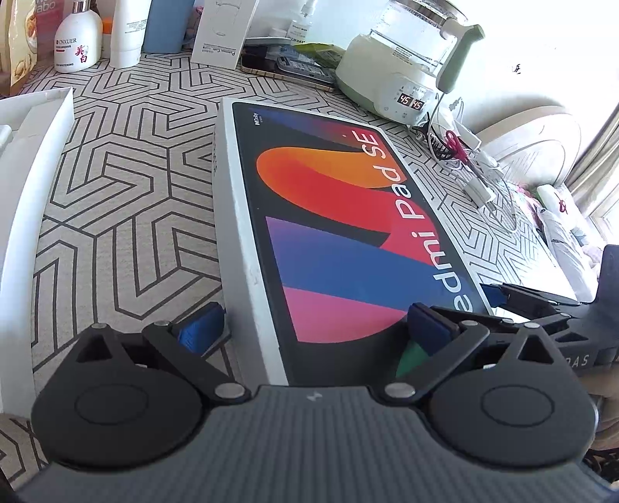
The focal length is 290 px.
> What distance separates pixel (514, 52) from the camera? Measure in m.
0.59 meters
> Tell me how far it is between pixel (402, 252) and pixel (476, 293). Measure in m.
0.07 meters
> the depth at pixel (445, 41)? Measure in m.
0.32 meters
> Who's closer to the camera, pixel (476, 293) or pixel (503, 134)?
pixel (476, 293)
> Compute the depth of pixel (370, 18) in camera coordinates. Measure in m.
0.45 meters
> So how far away from us is pixel (402, 252) in this picture? Measure in m.
0.19 meters
> How far off is pixel (360, 77) from whoever took this picture? Measure in m.
0.39 meters
> Please compute the straight-line distance between pixel (503, 134) and pixel (514, 52). Measure in m.
0.31 meters
